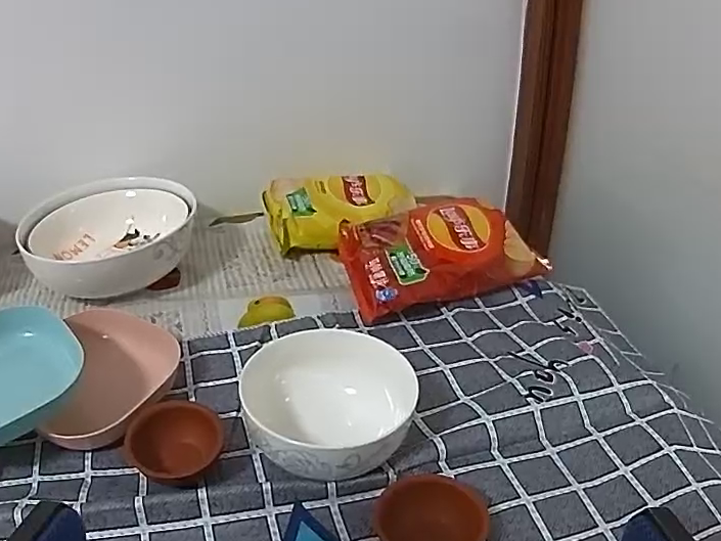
[request] Can you estimate how wide the white bowl at (327, 400) actually is?
[reply] ~119 millimeters
[request] Camera-to-white bowl at (327, 400) range?
[reply] ~466 millimeters
[request] Which one is closer to the lens, the brown bowl at (430, 520) or the blue plate, in this image?
[reply] The brown bowl
